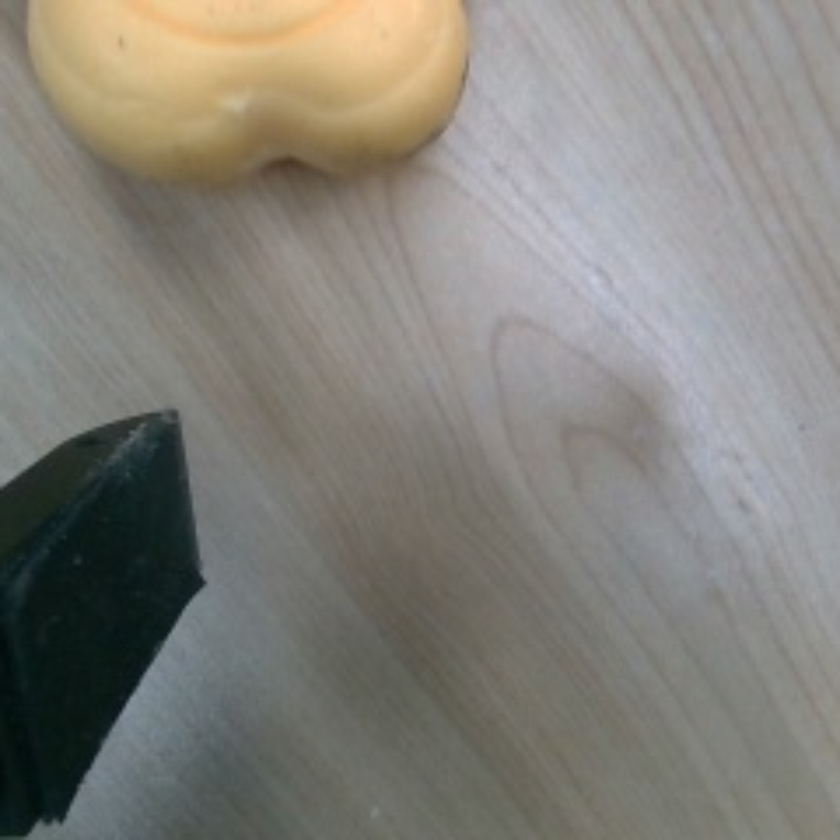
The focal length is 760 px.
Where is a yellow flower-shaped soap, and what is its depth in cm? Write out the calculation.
Location: (204, 89)
Edges: (47, 91), (460, 91)
Span in the image = 460 − 47 = 413 px
Physical span ≈ 4.8 cm
Depth = focal length × physical span ÷ span in the image = 760 × 4.8 ÷ 413 = 8.8 cm
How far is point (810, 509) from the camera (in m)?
0.136
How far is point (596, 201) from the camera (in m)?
0.125
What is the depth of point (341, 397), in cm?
12.2
